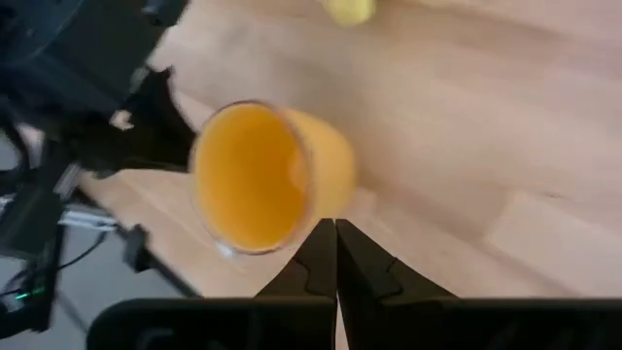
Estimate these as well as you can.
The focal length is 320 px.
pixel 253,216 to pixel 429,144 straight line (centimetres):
13.5
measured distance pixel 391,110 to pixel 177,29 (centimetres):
25.3
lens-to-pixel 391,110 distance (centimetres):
23.8
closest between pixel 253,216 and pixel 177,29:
pixel 253,216
